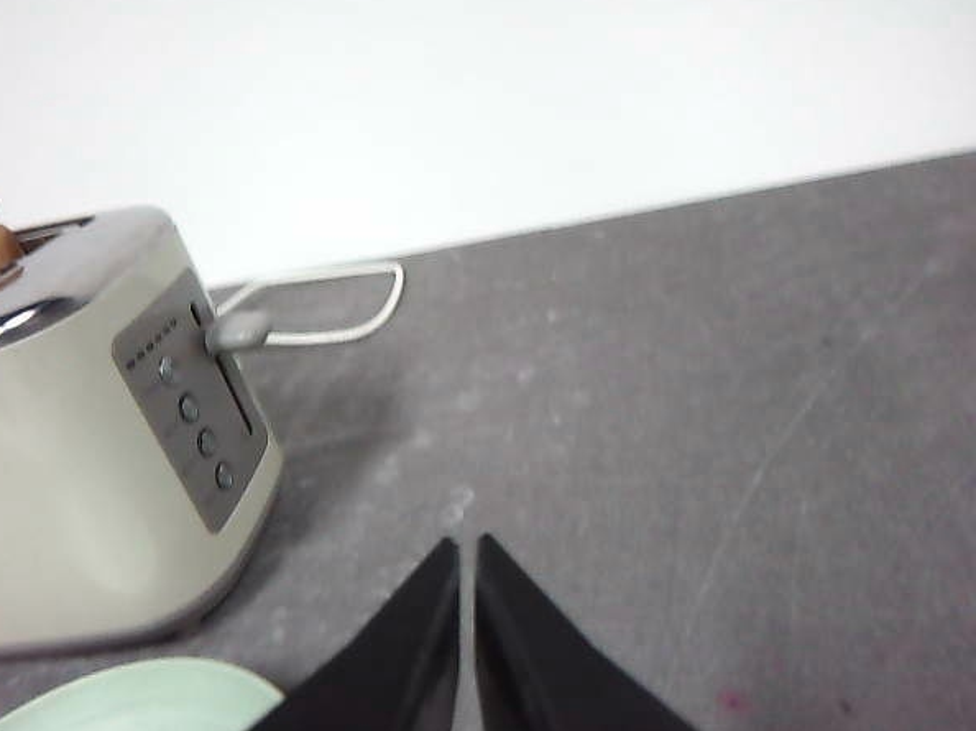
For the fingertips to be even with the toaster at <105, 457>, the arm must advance 0.173 meters.
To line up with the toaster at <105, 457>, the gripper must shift left.
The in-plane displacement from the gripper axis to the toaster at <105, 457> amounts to 0.149 meters to the left and 0.070 meters down.
